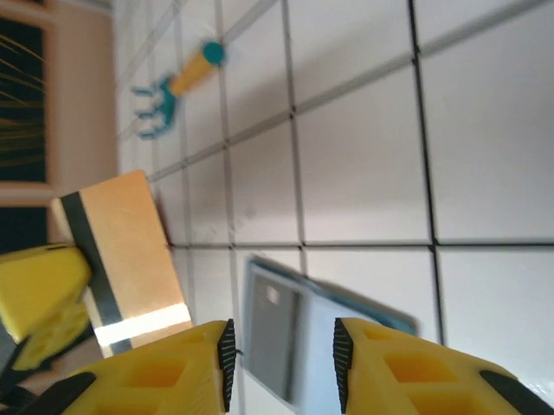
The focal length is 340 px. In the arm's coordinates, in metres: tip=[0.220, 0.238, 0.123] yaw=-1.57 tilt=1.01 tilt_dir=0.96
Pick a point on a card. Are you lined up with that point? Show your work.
Card: at (121, 251)
Going straight down, the gripper lands at: (470, 286)
Error right in the image ≈ -0.080 m
Error up in the image ≈ 0.021 m
Image right, in the arm's axes = (cos(yaw), sin(yaw)) = (cos(-1.57), sin(-1.57)) = (0.001, -1.000)
Image up, in the arm's axes = (-sin(yaw), cos(yaw)) = (1.000, 0.001)
Move = error right × image right + error up × image up = -0.080 × (0.001, -1.000) + 0.021 × (1.000, 0.001) = (0.021, 0.080) m
New position = tip + move = (0.220, 0.238) + (0.021, 0.080) = (0.241, 0.318) m
Length of the move = √(0.021² + 0.080²) = 0.083 m
Lined up (within 0.02 m)? 0.083 ≥ 0.02, so no
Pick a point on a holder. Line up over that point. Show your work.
Holder: at (303, 320)
Going straight down, the gripper lands at: (470, 286)
Error right in the image ≈ -0.113 m
Error up in the image ≈ -0.037 m
Image right, in the arm's axes = (cos(yaw), sin(yaw)) = (cos(-1.57), sin(-1.57)) = (0.001, -1.000)
Image up, in the arm's axes = (-sin(yaw), cos(yaw)) = (1.000, 0.001)
Move = error right × image right + error up × image up = -0.113 × (0.001, -1.000) + (-0.037) × (1.000, 0.001) = (-0.037, 0.113) m
New position = tip + move = (0.220, 0.238) + (-0.037, 0.113) = (0.183, 0.351) m
Length of the move = √((-0.037)² + 0.113²) = 0.119 m
Lined up before the move (within 0.02 m)? 0.119 ≥ 0.02, so no
